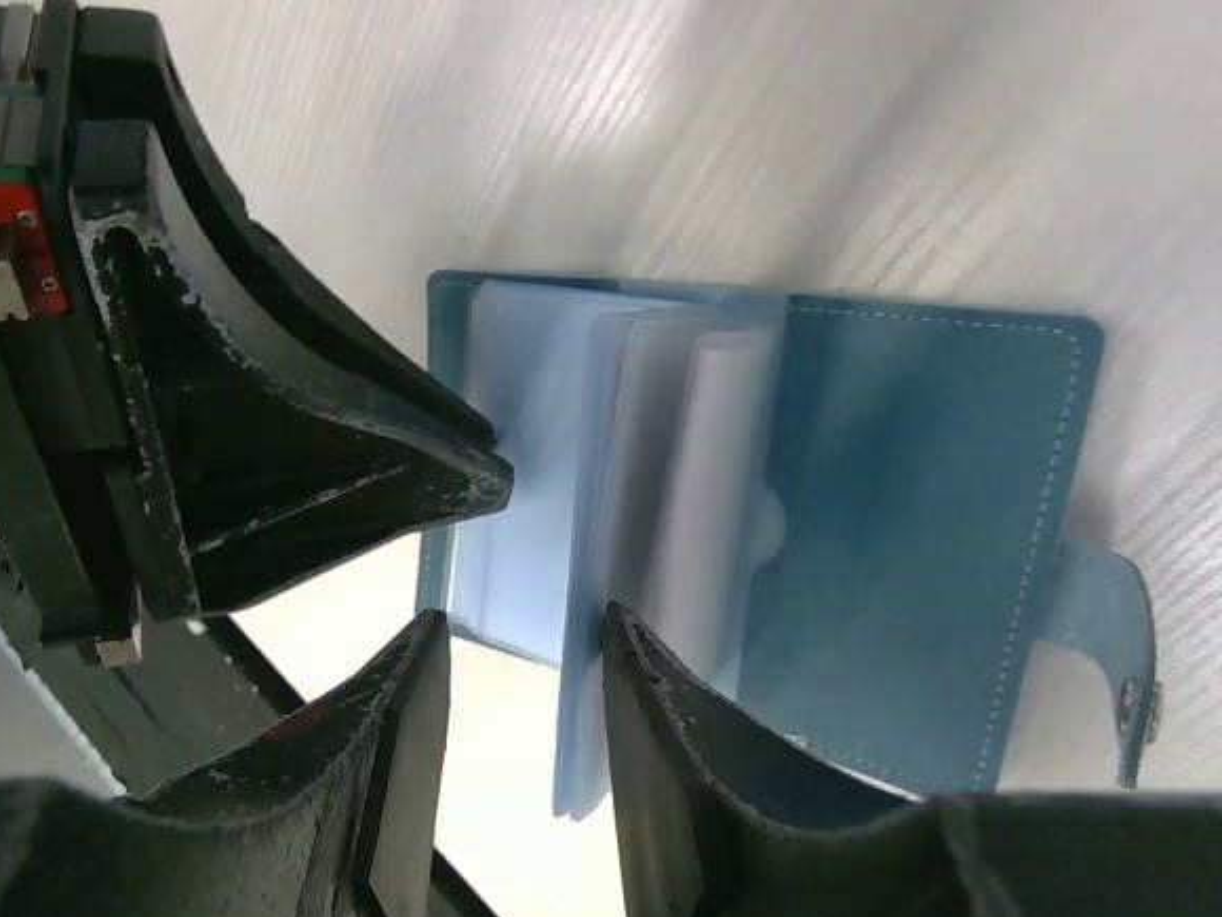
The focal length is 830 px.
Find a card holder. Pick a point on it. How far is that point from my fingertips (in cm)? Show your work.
Where the fingertips would meet: pixel (526, 625), depth ≈ 14.9 cm
Card holder: pixel (826, 511), depth ≈ 18.1 cm
Ahead = object depth - fingertip depth = 18.1 - 14.9 = 3.2 cm
Right of the fingertips ≈ 6.5 cm
Down from the fingertips ≈ -2.1 cm
Total distance = sqrt(ahead^2 + right^2 + down^2) = sqrt(3.2^2 + 6.5^2 + (-2.1)^2) = 7.5 cm
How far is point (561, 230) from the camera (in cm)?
20.5
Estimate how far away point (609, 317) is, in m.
0.17
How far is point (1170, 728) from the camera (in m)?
0.16
